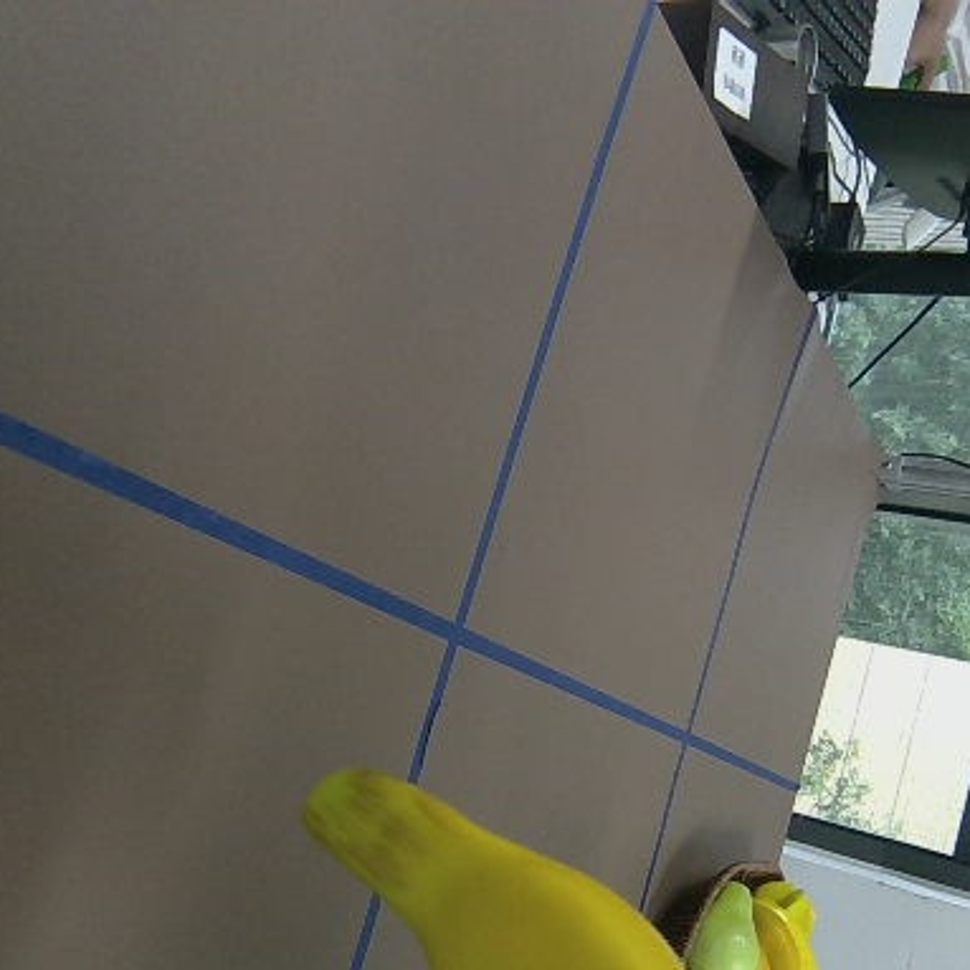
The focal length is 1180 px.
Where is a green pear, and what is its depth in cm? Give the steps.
Pixel: (723, 956)
Endpoints: (703, 922), (757, 949)
Apparent span = sqrt((757 - 703)^2 + (949 - 922)^2) = 60 px
Real span ≈ 5.1 cm
Depth = focal length * real span / apparent span = 1180 * 5.1 / 60 = 100.3 cm
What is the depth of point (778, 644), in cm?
116.5
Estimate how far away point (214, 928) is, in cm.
52.0
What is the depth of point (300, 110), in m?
0.470
